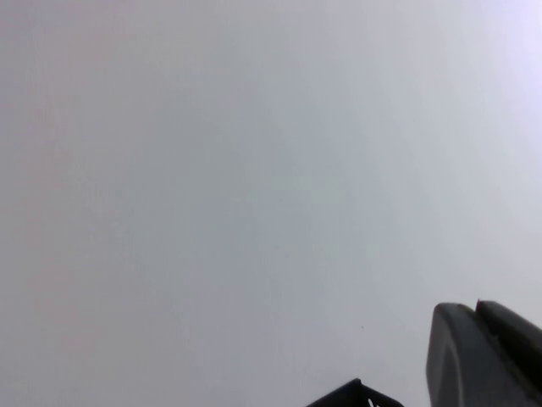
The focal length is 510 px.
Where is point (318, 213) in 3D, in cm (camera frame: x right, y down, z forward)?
(5.5, 0.5, 62.8)

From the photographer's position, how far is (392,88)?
67.0cm

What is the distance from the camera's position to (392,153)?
0.680 metres

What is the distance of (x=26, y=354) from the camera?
47.9 centimetres

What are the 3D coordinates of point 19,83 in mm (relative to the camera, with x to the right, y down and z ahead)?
(-229, -113, 470)

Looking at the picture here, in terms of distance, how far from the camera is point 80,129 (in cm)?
49.1

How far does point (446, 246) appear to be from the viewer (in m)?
0.733

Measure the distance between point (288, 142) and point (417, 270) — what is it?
10.46 inches

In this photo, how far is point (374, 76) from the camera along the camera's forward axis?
2.152ft

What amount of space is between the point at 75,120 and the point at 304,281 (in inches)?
12.29

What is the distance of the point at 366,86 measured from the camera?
0.651 metres

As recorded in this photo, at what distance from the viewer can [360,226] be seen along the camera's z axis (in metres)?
0.661

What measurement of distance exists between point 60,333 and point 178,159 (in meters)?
0.203

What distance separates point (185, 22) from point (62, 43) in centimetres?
12.4

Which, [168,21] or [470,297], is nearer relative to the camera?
[168,21]

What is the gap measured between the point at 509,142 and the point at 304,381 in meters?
0.463

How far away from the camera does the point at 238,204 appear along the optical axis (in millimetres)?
575

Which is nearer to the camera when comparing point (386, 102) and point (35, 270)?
point (35, 270)

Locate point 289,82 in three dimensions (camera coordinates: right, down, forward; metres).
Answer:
(0.019, -0.146, 0.598)

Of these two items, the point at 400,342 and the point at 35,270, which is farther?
the point at 400,342

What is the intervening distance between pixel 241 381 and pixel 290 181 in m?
0.238
